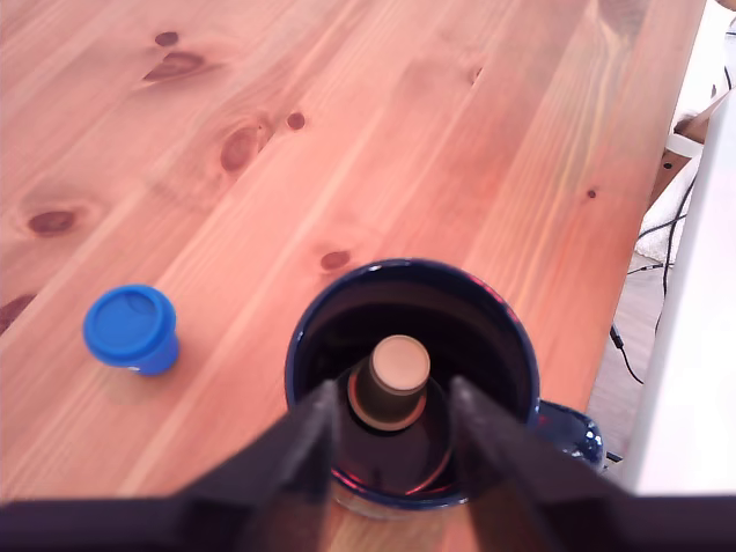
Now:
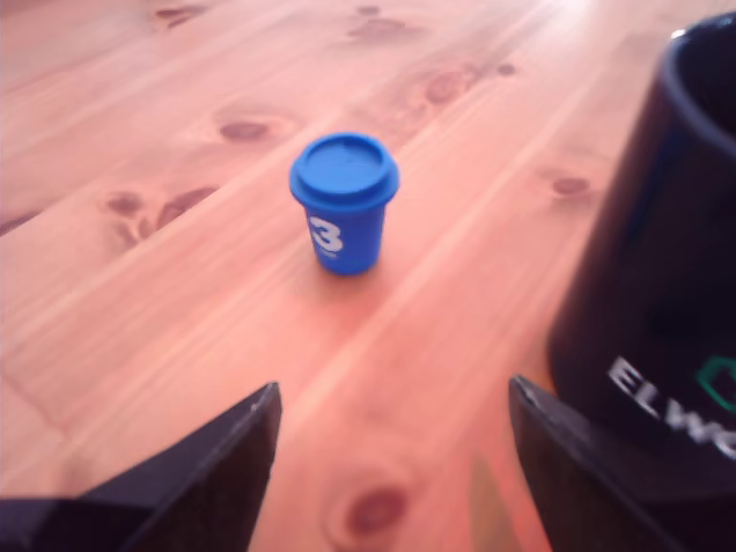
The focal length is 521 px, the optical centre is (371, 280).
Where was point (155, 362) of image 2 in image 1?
[9, 476]
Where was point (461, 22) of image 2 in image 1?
[258, 53]
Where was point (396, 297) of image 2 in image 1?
[192, 390]
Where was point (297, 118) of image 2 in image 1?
[103, 201]
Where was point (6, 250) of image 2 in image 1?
out of view
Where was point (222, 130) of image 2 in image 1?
[32, 223]
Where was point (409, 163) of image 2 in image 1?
[206, 247]
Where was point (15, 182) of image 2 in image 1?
out of view
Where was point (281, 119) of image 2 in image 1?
[87, 203]
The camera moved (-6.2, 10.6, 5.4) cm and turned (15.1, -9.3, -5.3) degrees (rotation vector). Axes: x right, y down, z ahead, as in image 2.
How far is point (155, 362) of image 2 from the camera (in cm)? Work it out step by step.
In image 1: (9, 476)
Lens distortion: small
Without the rotation = (9, 476) rotated by (-15.1, 9.3, 5.3) degrees = (63, 589)
Shift in y = 589 - 362 = 227 px
Pixels from centre = 589 - 280 = 309 px
Depth = (focal length * move down - pixels from centre * move ahead) / shift = (521 * 10.6 - 309 * 5.4) / 227 = (5522.6 - 1668.6) / 227 = 3854 / 227 = 17.0 cm
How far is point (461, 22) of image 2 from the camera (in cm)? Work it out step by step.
In image 1: (258, 53)
Lens distortion: small
Without the rotation = (258, 53) rotated by (-15.1, 9.3, 5.3) degrees = (363, 201)
Shift in y = 201 - 22 = 179 px
Pixels from centre = 201 - 280 = -79 px
Depth = (focal length * move down - pixels from centre * move ahead) / shift = (521 * 10.6 - (-79) * 5.4) / 179 = (5522.6 - (-426.6)) / 179 = 5949.2 / 179 = 33.2 cm
